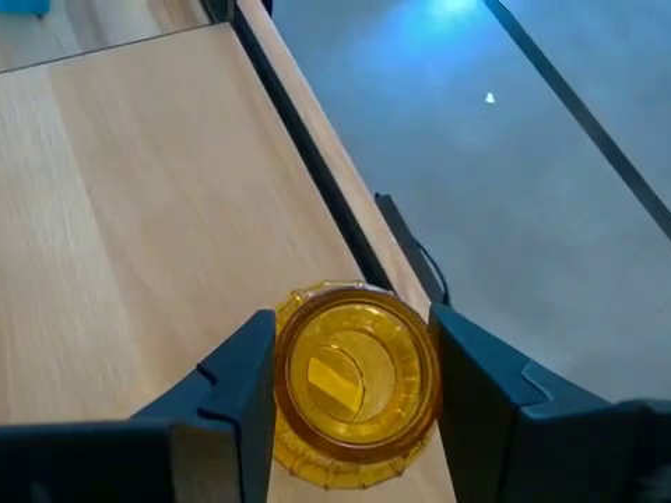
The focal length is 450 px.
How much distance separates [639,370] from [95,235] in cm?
139.2

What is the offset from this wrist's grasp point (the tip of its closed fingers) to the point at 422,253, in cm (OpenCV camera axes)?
(12.3, -1.6, 56.3)

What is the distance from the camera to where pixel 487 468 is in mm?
71

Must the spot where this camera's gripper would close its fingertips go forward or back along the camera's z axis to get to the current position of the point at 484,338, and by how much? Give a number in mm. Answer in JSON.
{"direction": "back", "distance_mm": 23}

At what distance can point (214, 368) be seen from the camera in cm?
7.2

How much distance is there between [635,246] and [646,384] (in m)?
0.408

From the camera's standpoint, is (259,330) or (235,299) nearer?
(259,330)

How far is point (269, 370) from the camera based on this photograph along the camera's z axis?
0.080 meters

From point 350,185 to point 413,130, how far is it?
1213 mm

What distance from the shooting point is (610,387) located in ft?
3.891

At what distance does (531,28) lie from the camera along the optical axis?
172.1cm

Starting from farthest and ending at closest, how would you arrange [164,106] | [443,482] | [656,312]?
[656,312] > [164,106] > [443,482]

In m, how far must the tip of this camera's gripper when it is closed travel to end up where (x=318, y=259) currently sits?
0.118

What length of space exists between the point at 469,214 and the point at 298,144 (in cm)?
113.3

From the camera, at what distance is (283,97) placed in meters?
0.292

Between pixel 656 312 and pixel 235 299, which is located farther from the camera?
pixel 656 312

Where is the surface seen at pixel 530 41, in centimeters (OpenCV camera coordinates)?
(70.8, -76.8, 169.0)

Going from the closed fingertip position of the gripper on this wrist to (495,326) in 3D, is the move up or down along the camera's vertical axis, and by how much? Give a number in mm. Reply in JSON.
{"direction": "down", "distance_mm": 175}

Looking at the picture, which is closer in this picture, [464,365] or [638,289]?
[464,365]

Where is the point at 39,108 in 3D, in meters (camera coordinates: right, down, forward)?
(-0.159, -0.077, 0.233)

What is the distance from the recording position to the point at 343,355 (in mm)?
93

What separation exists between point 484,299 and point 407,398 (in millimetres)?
1201

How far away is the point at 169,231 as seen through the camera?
21.9cm

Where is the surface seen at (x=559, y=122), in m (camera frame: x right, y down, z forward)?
(0.741, -0.429, 1.544)

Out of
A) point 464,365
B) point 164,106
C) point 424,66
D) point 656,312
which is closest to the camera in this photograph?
point 464,365

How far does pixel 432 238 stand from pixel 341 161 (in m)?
1.015

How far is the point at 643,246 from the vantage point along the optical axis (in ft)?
4.555
